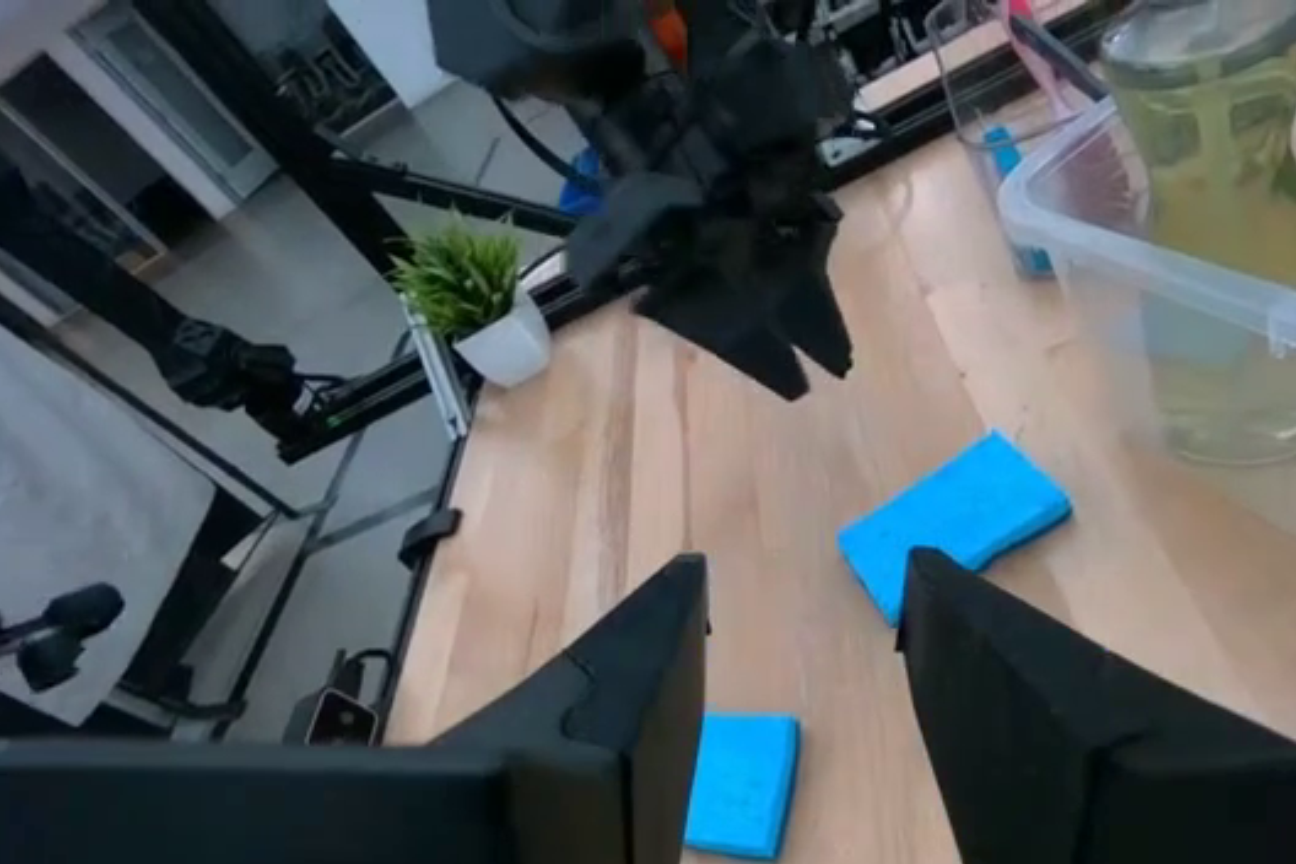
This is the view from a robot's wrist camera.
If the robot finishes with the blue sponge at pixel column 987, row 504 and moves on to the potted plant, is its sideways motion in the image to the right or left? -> left
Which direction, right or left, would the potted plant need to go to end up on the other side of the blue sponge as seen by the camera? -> right
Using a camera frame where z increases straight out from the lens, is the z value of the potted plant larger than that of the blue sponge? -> yes
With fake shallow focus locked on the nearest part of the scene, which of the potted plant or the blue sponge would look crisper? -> the blue sponge
